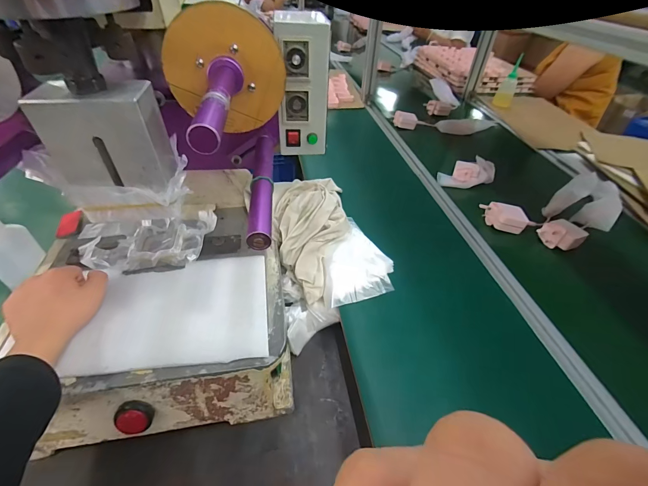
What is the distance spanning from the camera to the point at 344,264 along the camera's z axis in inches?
23.05

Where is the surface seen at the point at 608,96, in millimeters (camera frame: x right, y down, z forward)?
(1240, -640, 1358)

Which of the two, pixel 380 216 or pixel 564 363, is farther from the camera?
pixel 380 216

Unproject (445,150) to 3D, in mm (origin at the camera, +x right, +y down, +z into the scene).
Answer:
(622, -472, 1589)

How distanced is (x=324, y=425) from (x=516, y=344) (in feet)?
1.112

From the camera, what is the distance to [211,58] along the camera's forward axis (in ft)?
1.254

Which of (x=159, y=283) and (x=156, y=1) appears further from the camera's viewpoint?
(x=159, y=283)

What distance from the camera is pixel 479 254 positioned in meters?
0.632

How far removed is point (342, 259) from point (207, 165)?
0.292 metres

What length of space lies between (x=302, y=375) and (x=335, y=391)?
2.24 inches

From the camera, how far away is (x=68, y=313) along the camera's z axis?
0.411 metres

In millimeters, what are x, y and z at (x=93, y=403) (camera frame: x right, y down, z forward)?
(-290, 202, 391)

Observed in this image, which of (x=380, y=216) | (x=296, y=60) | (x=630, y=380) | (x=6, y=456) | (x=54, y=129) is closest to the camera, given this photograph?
(x=6, y=456)

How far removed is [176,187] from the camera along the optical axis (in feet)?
1.415

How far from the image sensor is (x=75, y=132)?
0.368m

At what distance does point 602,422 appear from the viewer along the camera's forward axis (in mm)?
411

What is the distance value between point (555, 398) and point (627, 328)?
775 millimetres

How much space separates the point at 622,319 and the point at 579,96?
3.243ft

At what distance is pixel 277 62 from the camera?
1.283 feet

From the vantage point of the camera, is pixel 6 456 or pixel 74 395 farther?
pixel 74 395

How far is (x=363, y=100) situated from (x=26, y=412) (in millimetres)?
1230

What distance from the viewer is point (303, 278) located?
0.564m

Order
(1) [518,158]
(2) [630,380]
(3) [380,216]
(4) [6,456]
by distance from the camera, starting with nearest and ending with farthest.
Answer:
(4) [6,456]
(3) [380,216]
(2) [630,380]
(1) [518,158]
